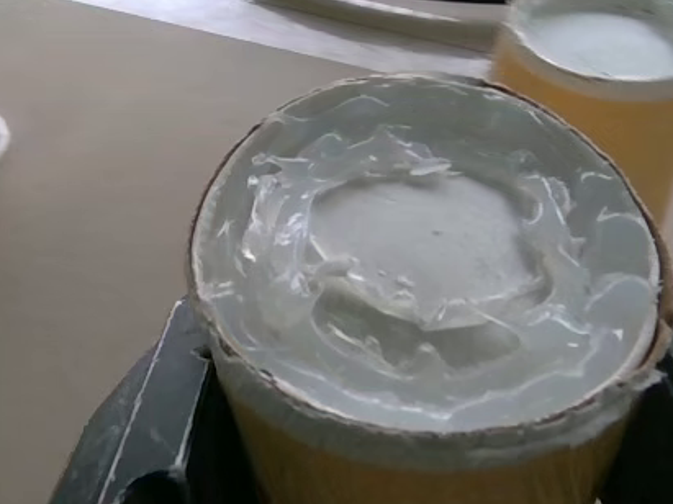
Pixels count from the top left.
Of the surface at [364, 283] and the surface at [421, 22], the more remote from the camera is the surface at [421, 22].
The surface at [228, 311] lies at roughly sixty-four millimetres from the camera.
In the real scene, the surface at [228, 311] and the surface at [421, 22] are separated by two hundred ninety-four millimetres, point to point.
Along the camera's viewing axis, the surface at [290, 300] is sixty-five millimetres out.
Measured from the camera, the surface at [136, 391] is sixty-eight millimetres away.
